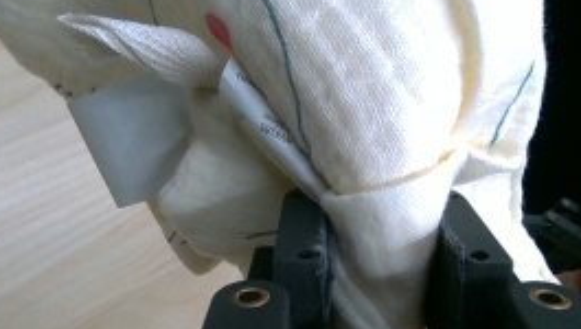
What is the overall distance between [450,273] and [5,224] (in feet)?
0.703

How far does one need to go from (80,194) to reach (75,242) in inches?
1.05

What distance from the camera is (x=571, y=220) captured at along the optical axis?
1.149ft

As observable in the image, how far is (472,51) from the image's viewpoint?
0.264ft

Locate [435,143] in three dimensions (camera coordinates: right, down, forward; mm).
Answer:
(25, -4, 82)

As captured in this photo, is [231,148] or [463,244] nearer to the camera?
[463,244]

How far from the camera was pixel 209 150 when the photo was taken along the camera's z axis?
0.349 feet

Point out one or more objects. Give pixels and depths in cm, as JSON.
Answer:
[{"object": "cloth", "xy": [380, 71], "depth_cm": 7.6}]

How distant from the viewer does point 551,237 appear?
34.5 cm

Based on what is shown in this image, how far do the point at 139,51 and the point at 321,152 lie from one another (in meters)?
0.040

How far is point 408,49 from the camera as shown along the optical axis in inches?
3.00

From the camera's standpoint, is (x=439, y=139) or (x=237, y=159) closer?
(x=439, y=139)

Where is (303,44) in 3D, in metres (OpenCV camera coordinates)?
(0.002, -0.019, 0.077)

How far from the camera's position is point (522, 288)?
69 mm

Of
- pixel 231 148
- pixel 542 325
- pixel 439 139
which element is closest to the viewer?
pixel 542 325

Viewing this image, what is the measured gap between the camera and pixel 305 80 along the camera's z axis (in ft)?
0.257

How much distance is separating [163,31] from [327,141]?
0.038 metres

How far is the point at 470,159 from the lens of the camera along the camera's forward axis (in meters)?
0.091
